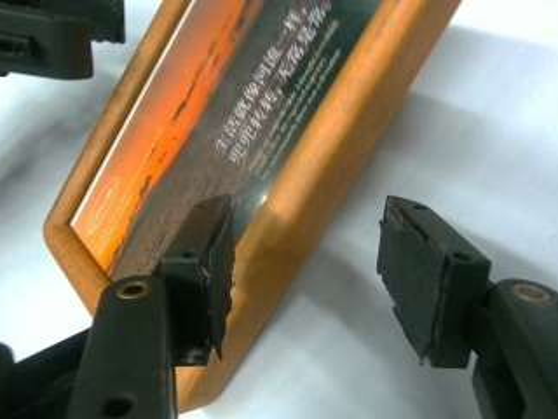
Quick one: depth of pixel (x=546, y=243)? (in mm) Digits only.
119
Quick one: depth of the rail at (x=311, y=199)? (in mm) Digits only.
114
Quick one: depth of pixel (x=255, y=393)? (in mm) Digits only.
130
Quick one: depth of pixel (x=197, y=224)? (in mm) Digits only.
85
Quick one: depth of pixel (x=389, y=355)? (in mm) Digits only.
121
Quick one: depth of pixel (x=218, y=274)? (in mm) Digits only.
80
